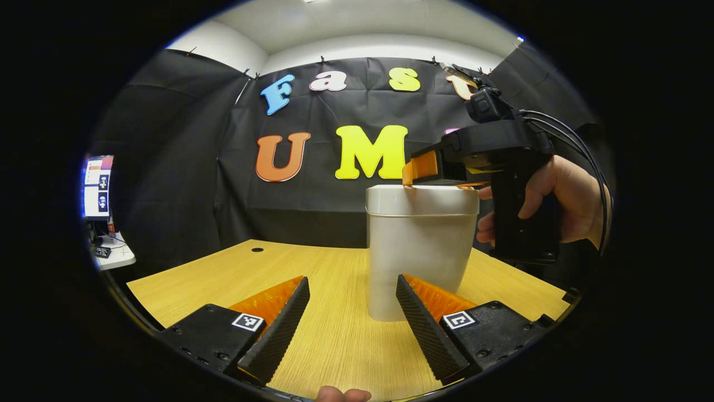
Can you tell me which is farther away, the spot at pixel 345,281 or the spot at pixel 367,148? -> the spot at pixel 367,148
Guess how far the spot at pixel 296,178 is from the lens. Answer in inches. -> 29.2 in
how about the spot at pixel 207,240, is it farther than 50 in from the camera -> no
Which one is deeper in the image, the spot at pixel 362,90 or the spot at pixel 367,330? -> the spot at pixel 362,90
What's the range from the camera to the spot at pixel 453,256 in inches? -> 9.3 in
